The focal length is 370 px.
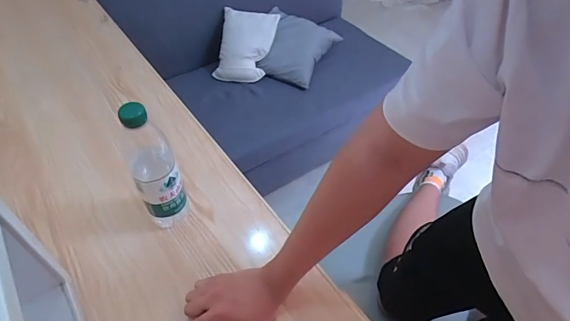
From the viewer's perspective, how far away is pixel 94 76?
806mm

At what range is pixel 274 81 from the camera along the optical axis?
4.317 feet

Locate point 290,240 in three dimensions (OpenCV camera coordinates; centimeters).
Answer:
(0.7, 9.9, 46.9)

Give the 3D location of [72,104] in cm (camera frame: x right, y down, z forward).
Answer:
(-44.5, -11.6, 77.7)

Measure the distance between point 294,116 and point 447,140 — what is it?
0.92 m

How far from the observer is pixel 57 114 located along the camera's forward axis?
764mm

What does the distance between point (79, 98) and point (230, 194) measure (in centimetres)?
41.4

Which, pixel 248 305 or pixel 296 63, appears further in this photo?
pixel 296 63

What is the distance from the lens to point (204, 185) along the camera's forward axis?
641 mm

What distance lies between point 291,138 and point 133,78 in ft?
1.80

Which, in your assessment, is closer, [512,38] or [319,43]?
[512,38]

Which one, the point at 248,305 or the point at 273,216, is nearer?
the point at 248,305

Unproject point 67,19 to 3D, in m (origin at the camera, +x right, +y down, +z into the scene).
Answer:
(-0.527, -0.340, 0.896)

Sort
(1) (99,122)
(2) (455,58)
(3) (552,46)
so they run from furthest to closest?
(1) (99,122) → (2) (455,58) → (3) (552,46)

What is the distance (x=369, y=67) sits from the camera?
1.33 metres

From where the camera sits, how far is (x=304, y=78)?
4.285ft

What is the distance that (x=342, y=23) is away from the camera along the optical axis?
150.4cm

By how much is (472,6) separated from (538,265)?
0.24 metres

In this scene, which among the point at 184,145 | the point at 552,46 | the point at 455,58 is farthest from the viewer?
the point at 184,145

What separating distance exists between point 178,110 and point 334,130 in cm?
70.3

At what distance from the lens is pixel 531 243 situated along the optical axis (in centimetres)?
33.9

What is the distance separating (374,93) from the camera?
51.69 inches

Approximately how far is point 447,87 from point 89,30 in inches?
34.13
